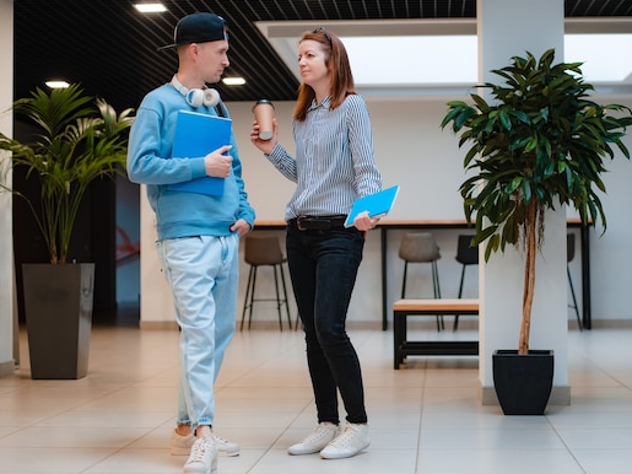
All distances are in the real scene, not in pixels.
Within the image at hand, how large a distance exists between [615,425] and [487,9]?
6.71ft

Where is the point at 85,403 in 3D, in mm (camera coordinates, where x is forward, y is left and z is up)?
(4843, 1123, -810)

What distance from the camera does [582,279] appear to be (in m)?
10.0

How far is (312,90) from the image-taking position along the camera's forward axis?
3.44m

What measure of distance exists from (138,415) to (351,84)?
1.90m

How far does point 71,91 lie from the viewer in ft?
19.6

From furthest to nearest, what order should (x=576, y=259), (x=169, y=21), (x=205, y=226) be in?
(x=576, y=259) → (x=169, y=21) → (x=205, y=226)

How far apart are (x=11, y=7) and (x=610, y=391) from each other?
4.42m

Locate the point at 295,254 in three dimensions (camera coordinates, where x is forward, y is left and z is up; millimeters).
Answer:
(3349, 71, -60)

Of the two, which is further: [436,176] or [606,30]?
[436,176]

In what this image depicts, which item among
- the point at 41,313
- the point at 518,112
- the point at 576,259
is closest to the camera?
the point at 518,112

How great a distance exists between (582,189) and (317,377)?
160 centimetres

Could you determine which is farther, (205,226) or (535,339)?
(535,339)

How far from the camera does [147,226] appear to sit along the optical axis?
33.4 feet

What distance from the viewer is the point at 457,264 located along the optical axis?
1040cm

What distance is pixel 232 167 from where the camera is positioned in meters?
3.51

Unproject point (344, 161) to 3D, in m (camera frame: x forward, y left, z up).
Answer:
(3.29, -0.09, 0.25)

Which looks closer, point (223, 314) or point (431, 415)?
point (223, 314)

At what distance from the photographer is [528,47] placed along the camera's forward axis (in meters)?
4.73

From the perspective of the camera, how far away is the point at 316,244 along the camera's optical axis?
3.25m

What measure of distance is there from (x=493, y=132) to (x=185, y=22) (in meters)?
1.69

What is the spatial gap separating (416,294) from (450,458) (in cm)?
714

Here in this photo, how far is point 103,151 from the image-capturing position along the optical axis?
5.95 meters
